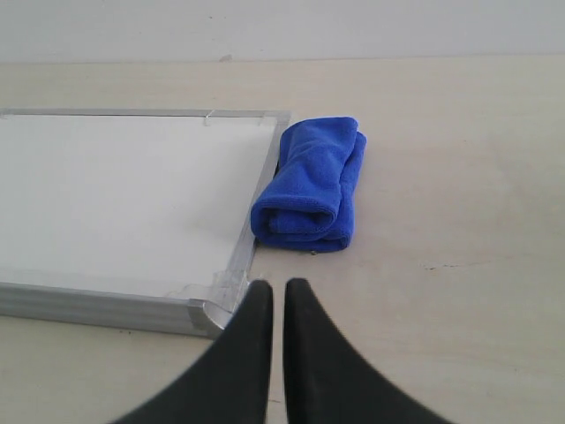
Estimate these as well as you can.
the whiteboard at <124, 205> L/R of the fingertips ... left
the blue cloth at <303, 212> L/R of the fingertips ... right
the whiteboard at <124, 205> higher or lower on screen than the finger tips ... higher
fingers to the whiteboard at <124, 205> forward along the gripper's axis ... 295 mm
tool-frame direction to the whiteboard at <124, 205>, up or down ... down
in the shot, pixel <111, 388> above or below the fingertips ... below
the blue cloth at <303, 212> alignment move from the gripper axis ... right 20 mm and down 60 mm
